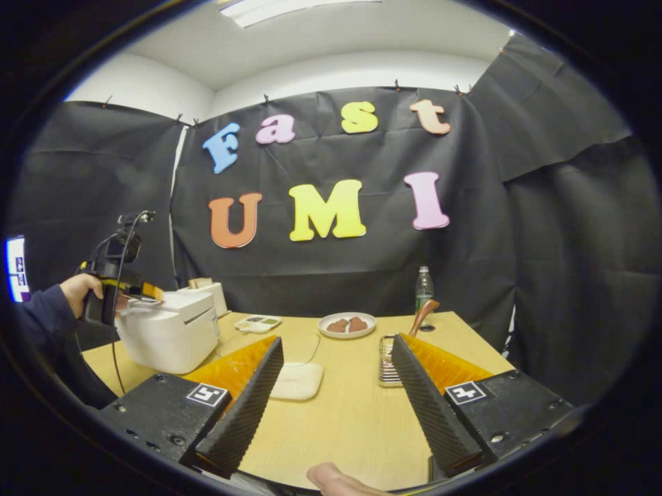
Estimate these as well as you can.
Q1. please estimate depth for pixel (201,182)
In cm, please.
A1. I'd estimate 103 centimetres.

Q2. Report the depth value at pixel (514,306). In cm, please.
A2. I'd say 77 centimetres.

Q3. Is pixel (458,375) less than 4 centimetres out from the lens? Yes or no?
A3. no

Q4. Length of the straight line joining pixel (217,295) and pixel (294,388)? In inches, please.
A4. I get 26 inches.

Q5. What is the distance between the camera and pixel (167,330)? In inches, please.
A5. The depth is 14 inches.

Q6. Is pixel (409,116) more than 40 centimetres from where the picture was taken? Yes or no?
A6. yes

